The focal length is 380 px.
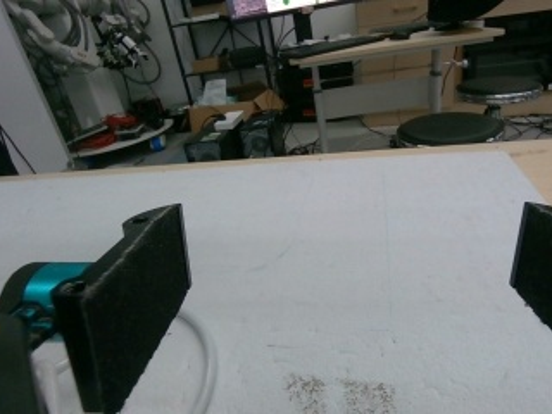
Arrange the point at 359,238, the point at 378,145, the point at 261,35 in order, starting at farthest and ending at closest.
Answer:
the point at 261,35
the point at 378,145
the point at 359,238

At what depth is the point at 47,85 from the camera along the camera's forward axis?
2606 millimetres

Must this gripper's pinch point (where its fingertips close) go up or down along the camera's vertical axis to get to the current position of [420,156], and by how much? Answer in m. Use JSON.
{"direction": "up", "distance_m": 0.063}

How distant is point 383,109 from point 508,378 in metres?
1.851

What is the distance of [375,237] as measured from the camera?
27.7 cm

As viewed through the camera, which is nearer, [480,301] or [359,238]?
[480,301]

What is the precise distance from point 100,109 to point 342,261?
2.996m

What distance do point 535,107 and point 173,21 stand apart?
265.0cm

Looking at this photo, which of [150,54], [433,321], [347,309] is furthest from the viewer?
[150,54]

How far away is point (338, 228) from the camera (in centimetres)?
29.6

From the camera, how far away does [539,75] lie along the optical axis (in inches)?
82.87

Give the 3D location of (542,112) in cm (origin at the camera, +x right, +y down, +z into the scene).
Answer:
(164.4, -58.1, 215.9)

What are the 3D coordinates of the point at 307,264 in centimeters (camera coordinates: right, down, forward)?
(2.3, 4.1, 26.2)

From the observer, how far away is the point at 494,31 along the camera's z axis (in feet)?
4.260

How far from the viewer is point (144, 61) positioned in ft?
9.539

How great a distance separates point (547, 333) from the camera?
0.175 m

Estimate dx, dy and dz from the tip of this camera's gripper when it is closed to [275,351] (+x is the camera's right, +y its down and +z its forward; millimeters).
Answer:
(-19, 68, 89)

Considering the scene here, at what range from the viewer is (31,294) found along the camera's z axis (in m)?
0.073

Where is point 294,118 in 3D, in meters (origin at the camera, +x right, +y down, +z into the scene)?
(0.143, -0.670, 2.828)

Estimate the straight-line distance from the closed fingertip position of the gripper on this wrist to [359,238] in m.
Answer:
0.174

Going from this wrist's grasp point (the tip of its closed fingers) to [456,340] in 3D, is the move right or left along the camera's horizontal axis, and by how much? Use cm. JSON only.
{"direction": "right", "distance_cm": 7.3}

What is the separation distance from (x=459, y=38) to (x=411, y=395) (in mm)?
1449

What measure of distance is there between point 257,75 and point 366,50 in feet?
5.994

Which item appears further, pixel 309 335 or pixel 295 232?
pixel 295 232

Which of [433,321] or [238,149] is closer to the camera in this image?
[433,321]

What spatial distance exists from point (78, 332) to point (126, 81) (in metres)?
3.603

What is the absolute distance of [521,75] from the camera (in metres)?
2.127
